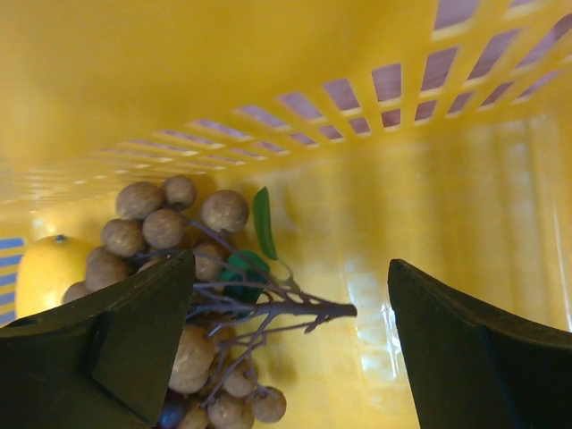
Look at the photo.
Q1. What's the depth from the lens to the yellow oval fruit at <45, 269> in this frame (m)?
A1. approximately 0.223 meters

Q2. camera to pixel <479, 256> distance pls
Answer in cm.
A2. approximately 18.5 centimeters

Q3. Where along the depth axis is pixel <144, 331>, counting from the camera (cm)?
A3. approximately 10.0 centimeters

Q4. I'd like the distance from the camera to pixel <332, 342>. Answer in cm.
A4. approximately 22.1 centimeters

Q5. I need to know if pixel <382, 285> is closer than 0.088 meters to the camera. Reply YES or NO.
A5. NO

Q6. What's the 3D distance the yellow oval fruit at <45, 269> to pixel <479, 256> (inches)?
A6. approximately 10.3 inches

